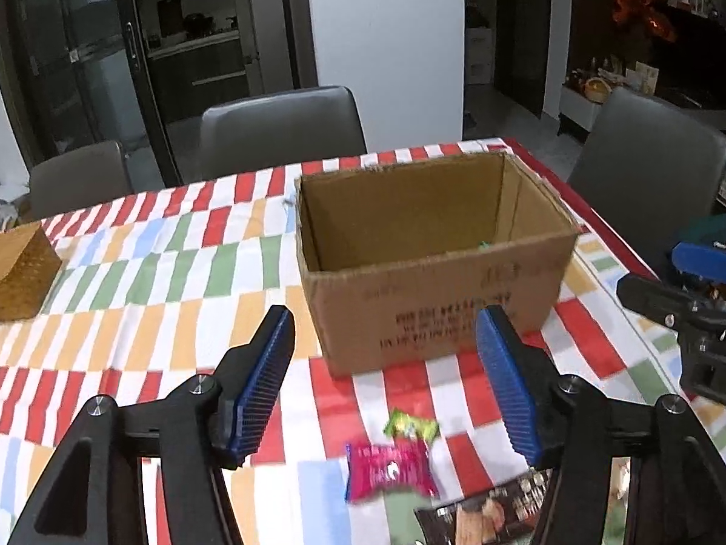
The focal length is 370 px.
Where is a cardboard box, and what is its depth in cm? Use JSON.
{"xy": [405, 249], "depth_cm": 44.8}
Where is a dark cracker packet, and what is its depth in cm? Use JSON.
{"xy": [479, 522], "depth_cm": 20.7}
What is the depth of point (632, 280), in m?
0.144
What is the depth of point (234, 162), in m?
0.787
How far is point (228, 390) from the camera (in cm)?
7.8
